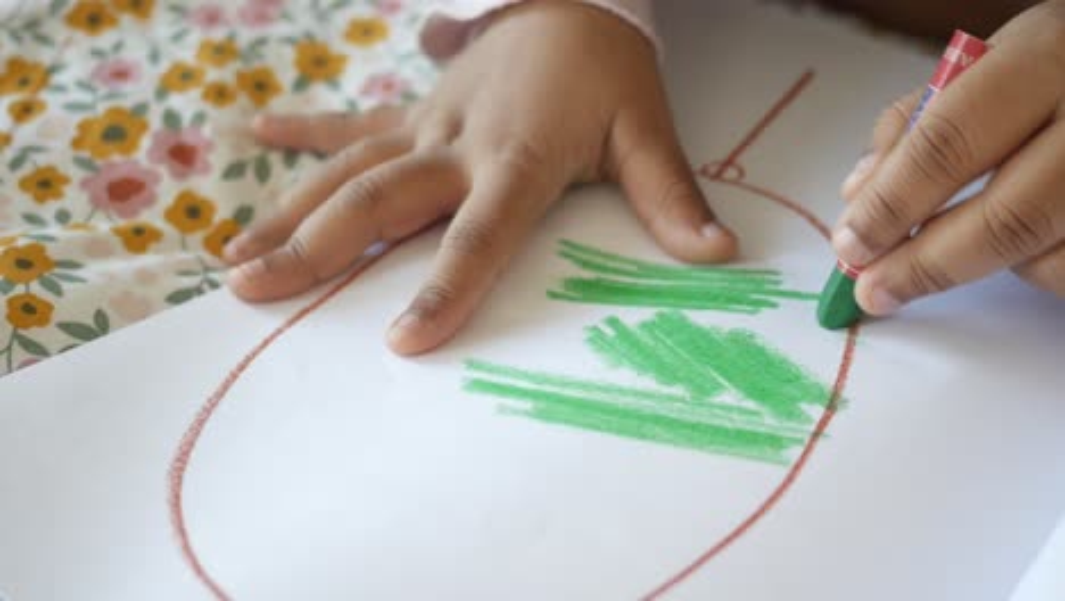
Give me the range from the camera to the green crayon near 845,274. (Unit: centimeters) 34.9 centimeters.
